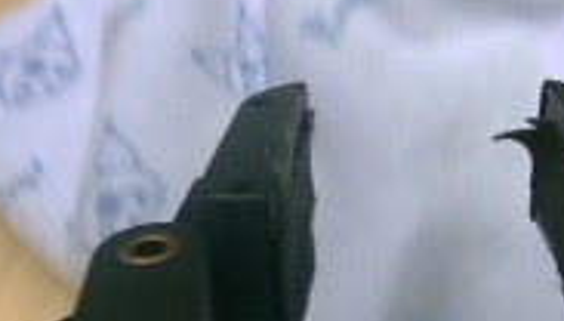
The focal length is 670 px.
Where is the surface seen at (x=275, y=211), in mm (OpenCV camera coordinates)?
(0, 6, 79)

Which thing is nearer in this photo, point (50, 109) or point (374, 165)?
point (374, 165)

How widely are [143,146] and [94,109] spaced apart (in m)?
0.025

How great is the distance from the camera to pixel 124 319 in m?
0.066

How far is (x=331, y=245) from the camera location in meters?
0.173

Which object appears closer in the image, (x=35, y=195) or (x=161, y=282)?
(x=161, y=282)

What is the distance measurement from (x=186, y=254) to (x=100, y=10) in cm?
17.7

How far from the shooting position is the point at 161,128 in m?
0.197

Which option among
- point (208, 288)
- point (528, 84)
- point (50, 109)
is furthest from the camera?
point (50, 109)

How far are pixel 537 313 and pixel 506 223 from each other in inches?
0.94

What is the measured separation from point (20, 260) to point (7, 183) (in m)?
0.022

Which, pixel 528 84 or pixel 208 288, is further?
pixel 528 84

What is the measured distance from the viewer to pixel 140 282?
0.071 m

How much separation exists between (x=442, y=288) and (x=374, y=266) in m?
0.018

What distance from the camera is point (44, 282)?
0.641 feet

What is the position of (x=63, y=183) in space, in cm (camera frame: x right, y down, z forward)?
(-6.1, 0.6, 20.1)

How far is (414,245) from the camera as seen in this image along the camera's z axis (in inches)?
6.63

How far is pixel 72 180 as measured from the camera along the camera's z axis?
20.1cm

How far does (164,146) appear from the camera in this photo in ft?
0.638

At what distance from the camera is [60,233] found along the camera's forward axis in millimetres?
194

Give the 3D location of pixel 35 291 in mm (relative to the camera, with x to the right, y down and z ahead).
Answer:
(-66, 36, 194)

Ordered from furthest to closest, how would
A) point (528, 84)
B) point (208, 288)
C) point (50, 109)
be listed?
point (50, 109) > point (528, 84) > point (208, 288)
